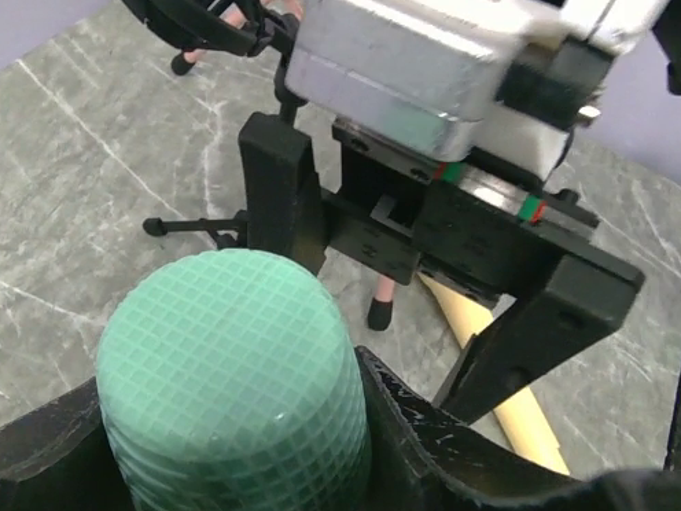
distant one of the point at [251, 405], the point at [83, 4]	point at [83, 4]
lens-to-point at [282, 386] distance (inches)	3.2
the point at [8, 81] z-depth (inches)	22.2
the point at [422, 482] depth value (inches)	2.7
